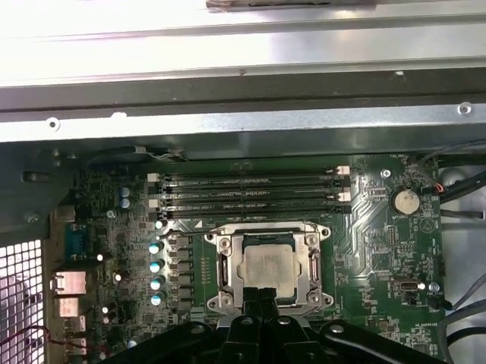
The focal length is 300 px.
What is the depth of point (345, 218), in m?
0.25
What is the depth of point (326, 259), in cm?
24.6
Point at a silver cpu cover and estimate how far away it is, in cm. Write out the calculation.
Location: (276, 255)
Edge pixels: (217, 270), (321, 267)
Apparent span = √((321 − 217)² + (270 − 267)²) = 104 px
Physical span ≈ 8.3 cm
Depth = focal length × physical span / apparent span = 300 × 8.3 / 104 = 23.9 cm
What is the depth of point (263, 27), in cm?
27.7
